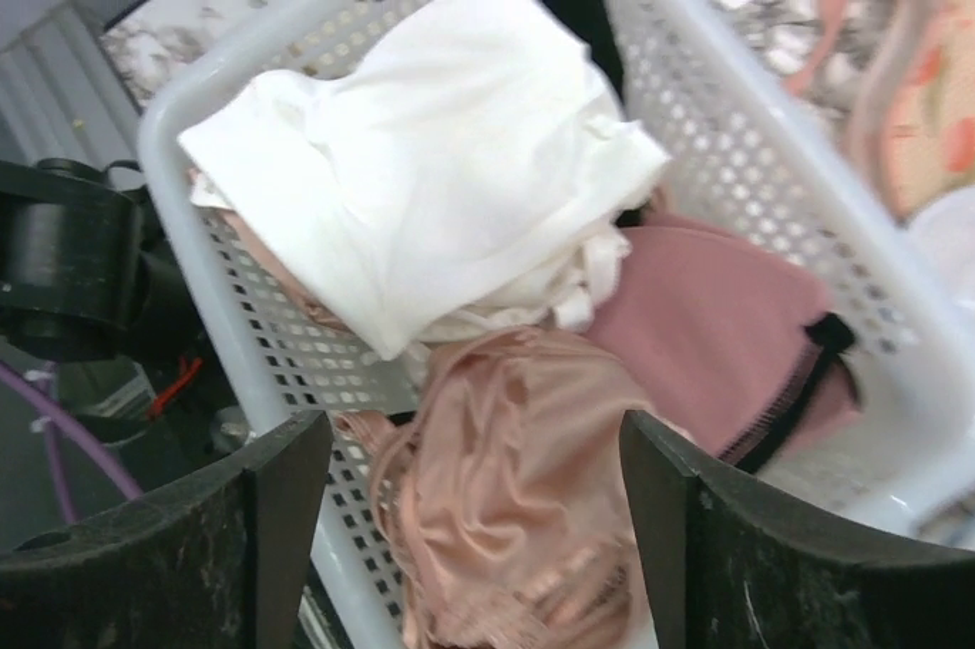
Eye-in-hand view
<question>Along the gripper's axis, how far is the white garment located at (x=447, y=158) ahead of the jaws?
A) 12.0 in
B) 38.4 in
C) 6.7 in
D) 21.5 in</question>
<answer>C</answer>
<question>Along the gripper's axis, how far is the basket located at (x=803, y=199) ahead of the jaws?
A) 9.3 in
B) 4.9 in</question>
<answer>B</answer>
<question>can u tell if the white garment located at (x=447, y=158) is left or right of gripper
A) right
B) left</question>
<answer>B</answer>
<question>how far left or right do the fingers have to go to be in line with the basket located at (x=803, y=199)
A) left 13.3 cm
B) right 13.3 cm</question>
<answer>B</answer>
